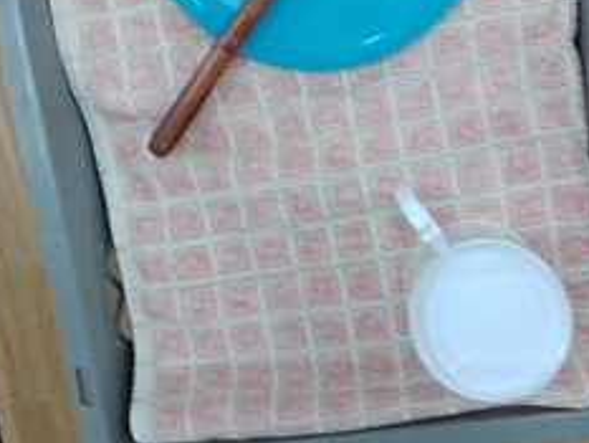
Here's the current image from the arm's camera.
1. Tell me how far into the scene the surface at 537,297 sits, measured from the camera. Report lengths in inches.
Roughly 12.2 inches.
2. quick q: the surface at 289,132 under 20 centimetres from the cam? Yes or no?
No
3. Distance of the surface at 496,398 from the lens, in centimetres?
It's 31.0 centimetres away.
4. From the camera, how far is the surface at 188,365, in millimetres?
I'd estimate 422 millimetres.
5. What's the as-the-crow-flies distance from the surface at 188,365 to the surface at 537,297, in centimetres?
Roughly 19.8 centimetres.
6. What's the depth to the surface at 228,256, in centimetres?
Its depth is about 41.2 centimetres.
